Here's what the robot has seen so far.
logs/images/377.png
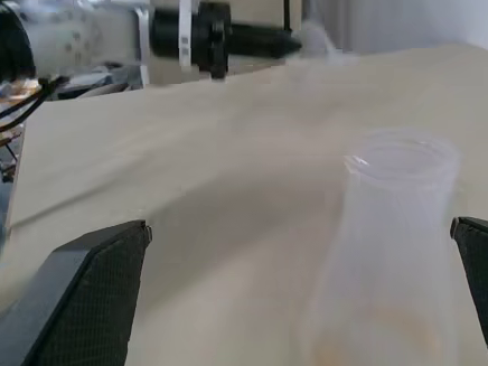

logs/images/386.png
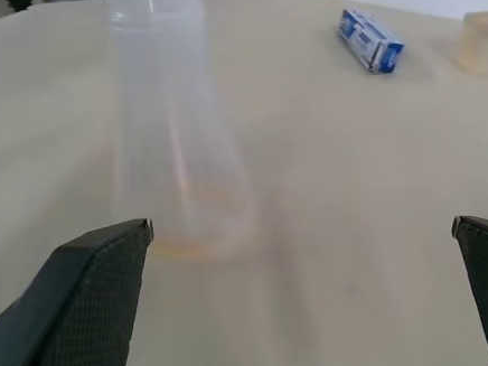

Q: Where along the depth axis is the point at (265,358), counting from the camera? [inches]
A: 7.9 inches
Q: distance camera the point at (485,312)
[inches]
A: 3.3 inches
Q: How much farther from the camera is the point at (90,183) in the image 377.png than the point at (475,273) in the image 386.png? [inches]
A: 15.1 inches
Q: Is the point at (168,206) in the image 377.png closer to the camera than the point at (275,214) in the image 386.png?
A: no
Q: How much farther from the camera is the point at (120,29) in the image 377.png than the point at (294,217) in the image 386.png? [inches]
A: 4.9 inches
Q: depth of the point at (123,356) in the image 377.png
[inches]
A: 3.3 inches
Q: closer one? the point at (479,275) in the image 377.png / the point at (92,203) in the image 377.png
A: the point at (479,275) in the image 377.png
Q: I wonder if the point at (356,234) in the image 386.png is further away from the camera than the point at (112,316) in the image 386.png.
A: yes
